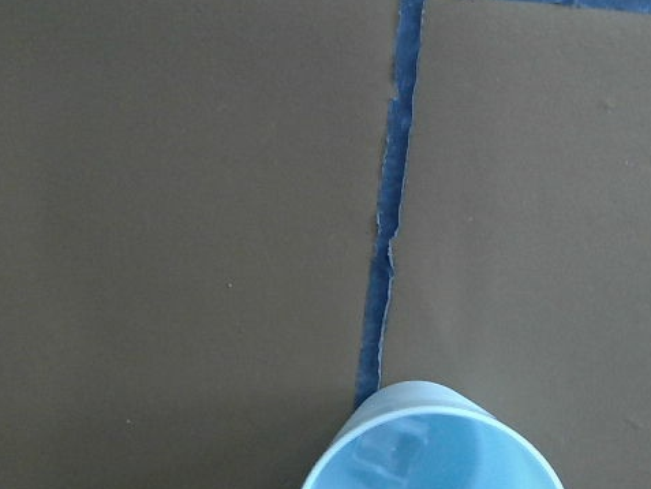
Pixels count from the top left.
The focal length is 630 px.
Work out how far the surface at (475, 280) is from the camera's viewpoint. Answer: 9.6 inches
the camera and the surface at (163, 55) more than 8 inches apart? Answer: yes
Compute the depth of the surface at (523, 432) in camera coordinates. Answer: 9.5 inches
How much distance separates the camera from the surface at (175, 421)? Answer: 10.0 inches
How far from the camera would you say the surface at (290, 153) is? Answer: 9.9 inches
From this vantage point, how far off is the surface at (78, 348)? Answer: 10.2 inches
I'm wondering how far the surface at (78, 348) is from the surface at (523, 432). Answer: 7.1 inches
